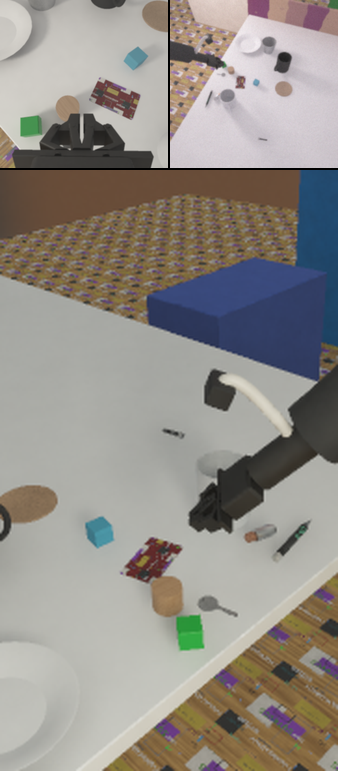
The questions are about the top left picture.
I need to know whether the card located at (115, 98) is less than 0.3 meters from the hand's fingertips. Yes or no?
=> yes
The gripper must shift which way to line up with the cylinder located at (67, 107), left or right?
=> left
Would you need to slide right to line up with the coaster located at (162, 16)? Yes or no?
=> yes
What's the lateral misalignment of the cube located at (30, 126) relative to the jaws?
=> left 7.9 centimeters
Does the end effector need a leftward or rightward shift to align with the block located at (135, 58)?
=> right
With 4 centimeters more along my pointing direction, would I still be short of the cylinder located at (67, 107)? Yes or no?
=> yes
